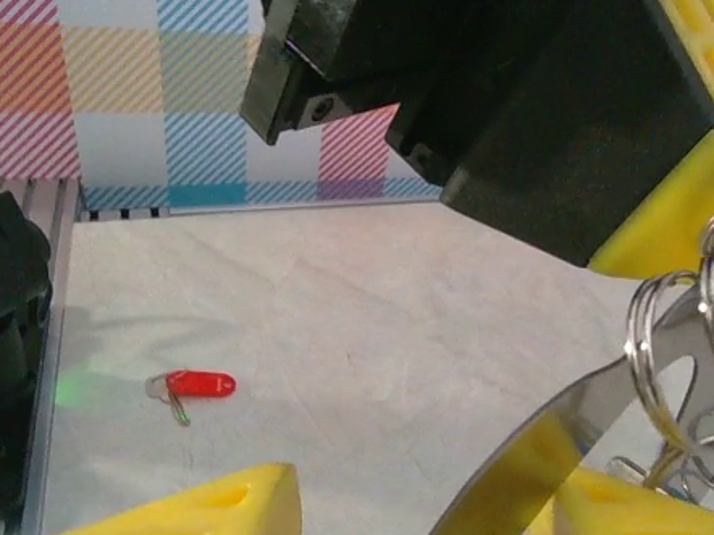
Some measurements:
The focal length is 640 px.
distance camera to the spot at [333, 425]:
45.4 centimeters
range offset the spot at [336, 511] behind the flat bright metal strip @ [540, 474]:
32.0 centimeters
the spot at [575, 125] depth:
11.0 centimeters
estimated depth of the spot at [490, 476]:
7.6 centimeters
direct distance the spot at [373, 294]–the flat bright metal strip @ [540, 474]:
50.7 centimeters
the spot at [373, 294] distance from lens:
58.4 centimeters
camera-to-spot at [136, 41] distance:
63.4 centimeters
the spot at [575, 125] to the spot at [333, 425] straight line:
37.5 centimeters
